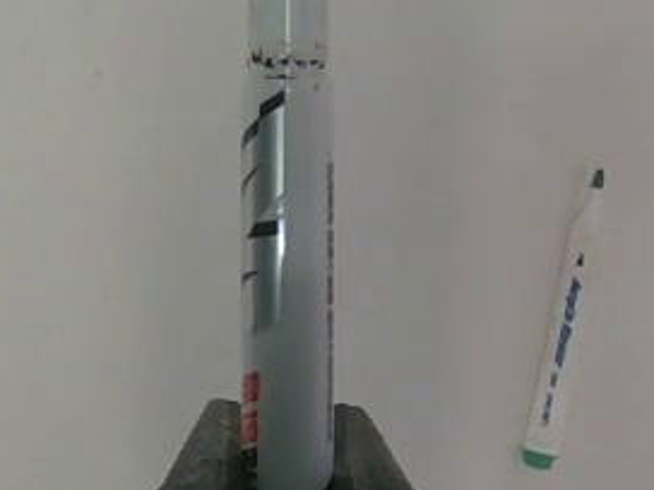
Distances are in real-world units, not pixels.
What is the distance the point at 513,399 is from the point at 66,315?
179 millimetres

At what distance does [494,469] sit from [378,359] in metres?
0.08

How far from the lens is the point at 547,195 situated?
0.37 m

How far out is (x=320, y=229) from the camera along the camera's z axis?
111 mm

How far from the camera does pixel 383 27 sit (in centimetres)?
31.7

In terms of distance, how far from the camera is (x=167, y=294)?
0.29 meters

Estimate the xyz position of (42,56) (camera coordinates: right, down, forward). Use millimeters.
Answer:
(-70, -46, 257)

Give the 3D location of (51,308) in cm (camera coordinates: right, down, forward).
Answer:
(-7.2, 1.7, 26.7)

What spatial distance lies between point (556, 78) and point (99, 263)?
178 mm

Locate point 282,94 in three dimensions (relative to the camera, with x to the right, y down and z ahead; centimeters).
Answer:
(-0.5, -1.5, 10.7)

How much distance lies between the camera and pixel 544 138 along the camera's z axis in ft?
1.20

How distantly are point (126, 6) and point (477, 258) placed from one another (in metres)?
0.15

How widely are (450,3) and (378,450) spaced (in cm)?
23.4

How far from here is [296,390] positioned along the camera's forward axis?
110 mm

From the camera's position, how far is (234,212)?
29.6cm

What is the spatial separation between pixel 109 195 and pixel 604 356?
220 mm

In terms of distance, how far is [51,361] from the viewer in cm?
27.0

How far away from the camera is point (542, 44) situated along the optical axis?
0.36m
